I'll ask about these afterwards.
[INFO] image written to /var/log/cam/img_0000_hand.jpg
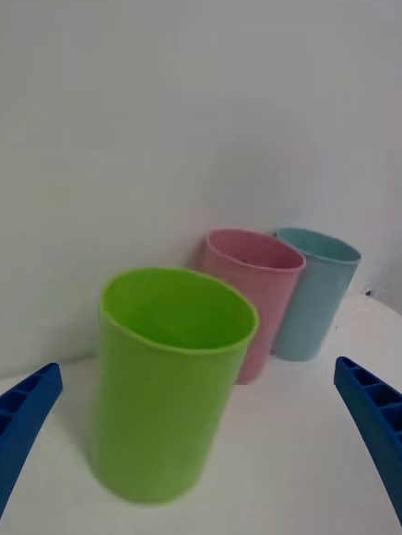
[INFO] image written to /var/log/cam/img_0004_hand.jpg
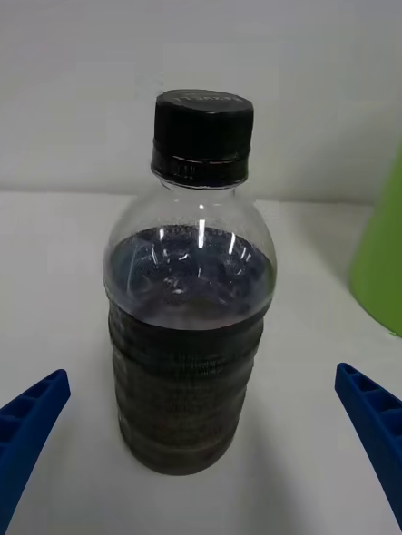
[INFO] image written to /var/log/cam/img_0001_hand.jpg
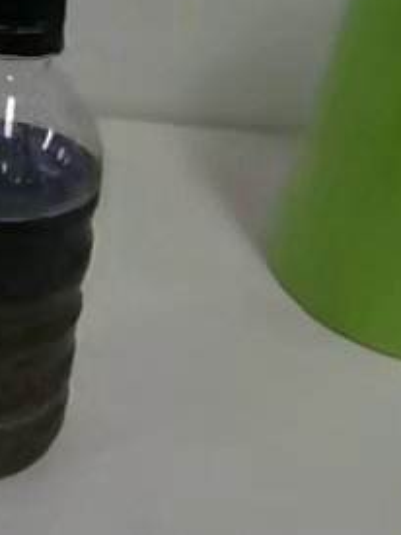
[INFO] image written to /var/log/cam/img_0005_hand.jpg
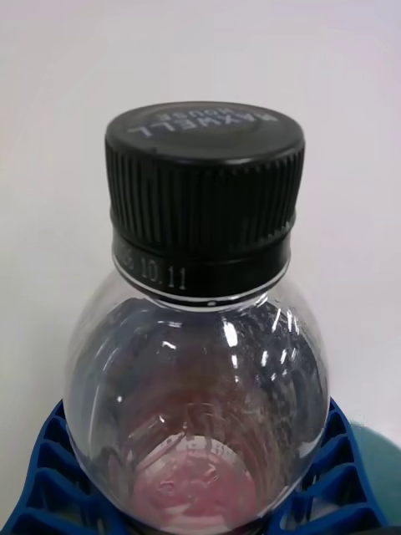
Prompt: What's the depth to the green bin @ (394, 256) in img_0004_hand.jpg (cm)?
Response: About 27.9 cm

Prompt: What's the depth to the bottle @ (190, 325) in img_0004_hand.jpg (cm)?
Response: About 12.2 cm

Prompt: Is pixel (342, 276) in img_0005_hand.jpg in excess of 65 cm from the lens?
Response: No

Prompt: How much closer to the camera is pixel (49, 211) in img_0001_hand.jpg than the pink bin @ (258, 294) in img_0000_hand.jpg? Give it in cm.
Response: 30.9 cm

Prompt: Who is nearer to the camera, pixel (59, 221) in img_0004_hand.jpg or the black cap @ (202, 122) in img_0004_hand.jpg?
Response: The black cap @ (202, 122) in img_0004_hand.jpg

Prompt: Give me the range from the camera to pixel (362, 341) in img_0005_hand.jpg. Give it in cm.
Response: About 38.2 cm

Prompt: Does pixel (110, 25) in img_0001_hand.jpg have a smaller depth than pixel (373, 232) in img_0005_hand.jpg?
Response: No

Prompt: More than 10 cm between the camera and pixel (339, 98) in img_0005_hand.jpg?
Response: Yes

